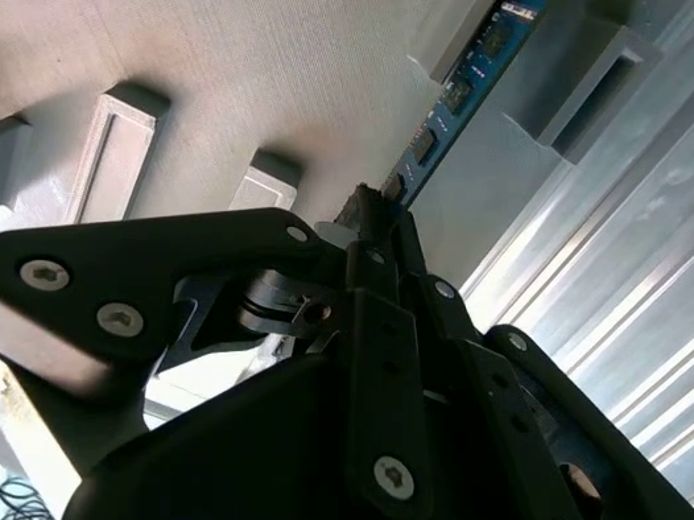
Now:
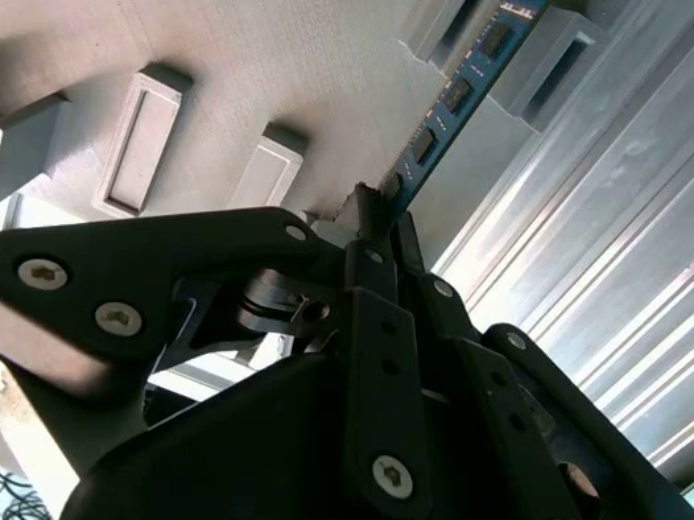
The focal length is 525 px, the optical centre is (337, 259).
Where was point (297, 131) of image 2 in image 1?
[290, 159]
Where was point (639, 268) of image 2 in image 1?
[675, 307]
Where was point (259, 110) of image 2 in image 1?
[247, 135]
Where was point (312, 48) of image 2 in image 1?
[307, 64]
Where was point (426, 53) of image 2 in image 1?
[442, 72]
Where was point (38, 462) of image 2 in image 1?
on the gripper
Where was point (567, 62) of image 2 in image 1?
[611, 83]
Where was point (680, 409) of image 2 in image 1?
out of view
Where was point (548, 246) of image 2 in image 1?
[574, 284]
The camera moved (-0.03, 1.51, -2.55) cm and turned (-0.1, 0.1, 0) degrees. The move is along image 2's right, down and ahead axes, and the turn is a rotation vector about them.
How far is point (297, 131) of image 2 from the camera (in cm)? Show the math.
Same point in image 1: (290, 159)
Lens distortion: small
Corrected for the turn = (290, 159) rotated by (0.1, -0.1, 0) degrees = (289, 158)
Disparity in y = 158 - 131 = 27 px
Pixels from centre = 158 - 259 = -101 px
Depth = (focal length × move down - pixels from centre × move ahead) / disparity = (525 × 1.51 - (-101) × (-2.55)) / 27 = (792.75 - 257.55) / 27 = 535.2 / 27 = 19.8 cm
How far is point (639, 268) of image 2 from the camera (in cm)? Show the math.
Same point in image 1: (675, 307)
Lens distortion: small
Corrected for the turn = (675, 307) rotated by (0.1, -0.1, 0) degrees = (674, 306)
Disparity in y = 306 - 268 = 38 px
Pixels from centre = 306 - 259 = 47 px
Depth = (focal length × move down - pixels from centre × move ahead) / disparity = (525 × 1.51 - 47 × (-2.55)) / 38 = (792.75 - (-119.85)) / 38 = 912.6 / 38 = 24.0 cm
